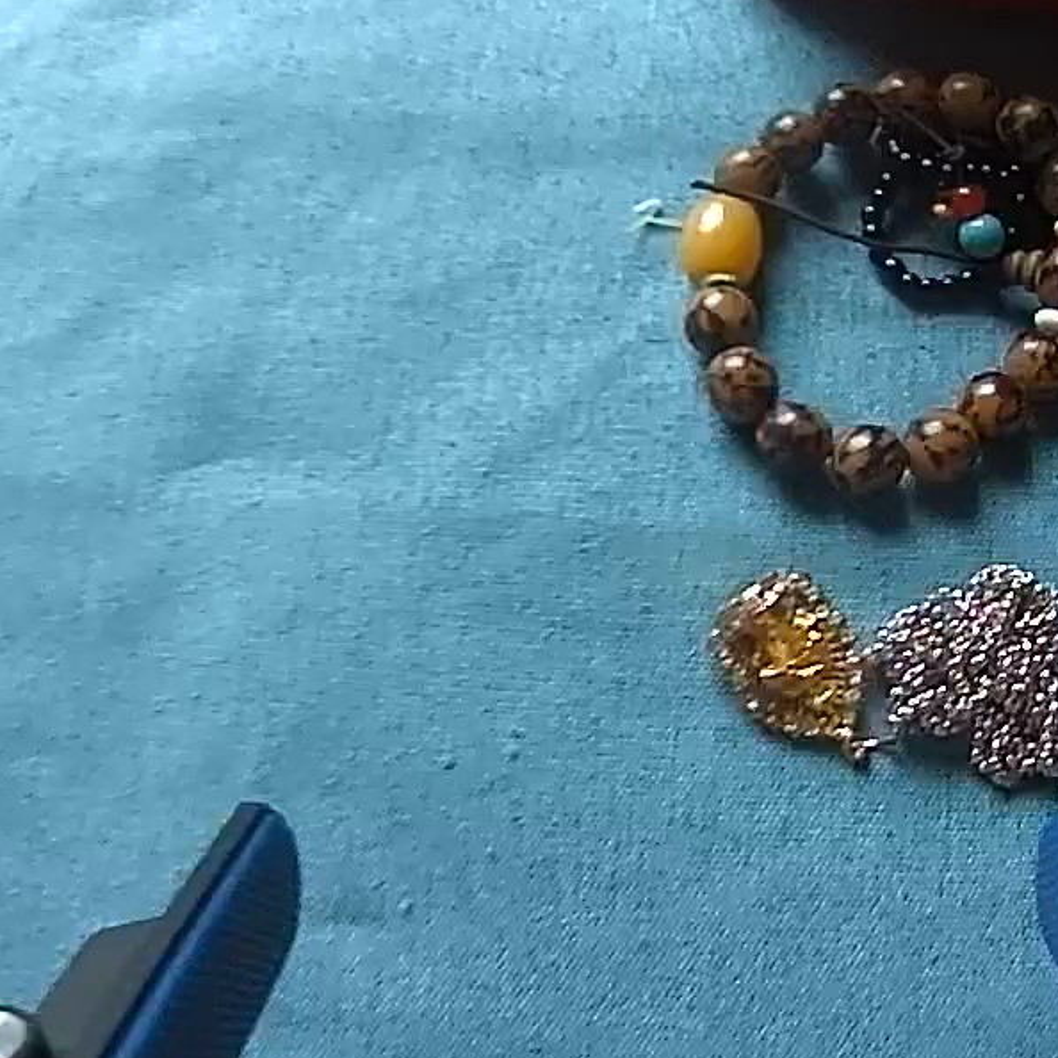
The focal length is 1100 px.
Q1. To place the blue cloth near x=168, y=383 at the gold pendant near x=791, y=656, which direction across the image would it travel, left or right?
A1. right

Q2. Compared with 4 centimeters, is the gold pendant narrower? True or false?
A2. True.

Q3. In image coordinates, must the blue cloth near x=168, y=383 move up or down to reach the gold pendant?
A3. down

